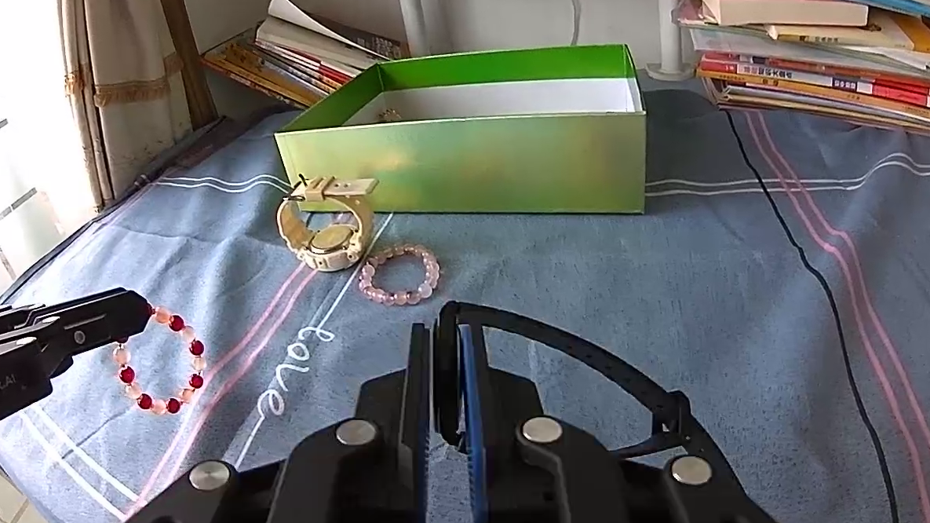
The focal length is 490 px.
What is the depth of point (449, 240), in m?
0.325
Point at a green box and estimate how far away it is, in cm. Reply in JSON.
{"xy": [536, 130], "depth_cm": 29.9}
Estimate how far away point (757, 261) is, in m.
0.247
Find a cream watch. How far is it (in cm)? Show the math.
Position in the image: (331, 247)
Endpoints: (324, 271), (328, 177)
Apparent size = √((328 - 324)² + (271 - 177)²) = 94 px
Real size ≈ 6.2 cm
Distance from the camera = focal length · real size / apparent size = 490 · 6.2 / 94 = 32.3 cm
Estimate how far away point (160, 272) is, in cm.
35.0
